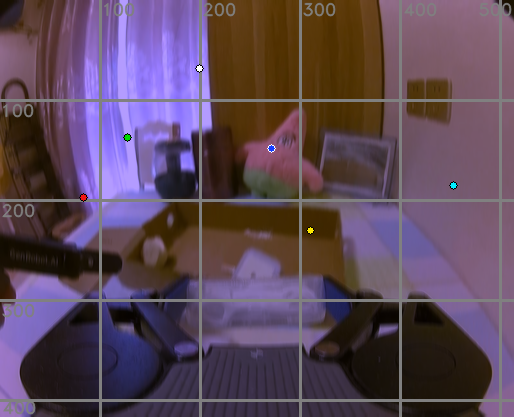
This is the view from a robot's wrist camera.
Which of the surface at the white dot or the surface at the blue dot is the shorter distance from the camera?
the surface at the blue dot

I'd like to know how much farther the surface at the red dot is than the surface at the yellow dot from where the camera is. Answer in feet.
Approximately 4 ft.

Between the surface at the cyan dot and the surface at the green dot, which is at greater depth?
The farther one is the surface at the green dot.

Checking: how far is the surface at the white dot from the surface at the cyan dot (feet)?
The distance is about 5 ft.

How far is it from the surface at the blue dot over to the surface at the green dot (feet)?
approx 4 ft

